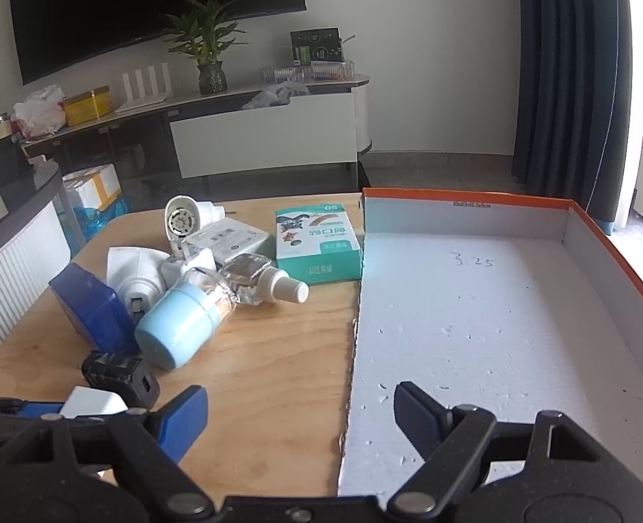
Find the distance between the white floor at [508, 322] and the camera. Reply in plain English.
It's 10.6 inches away.
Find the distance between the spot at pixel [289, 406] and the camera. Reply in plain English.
It's 8.5 inches away.
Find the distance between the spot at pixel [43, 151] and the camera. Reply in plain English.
It's 53.0 inches away.
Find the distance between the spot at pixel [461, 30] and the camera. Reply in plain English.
It's 55.0 inches away.
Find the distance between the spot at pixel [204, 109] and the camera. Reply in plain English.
It's 54.0 inches away.
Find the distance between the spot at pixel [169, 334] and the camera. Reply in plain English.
It's 9.1 inches away.
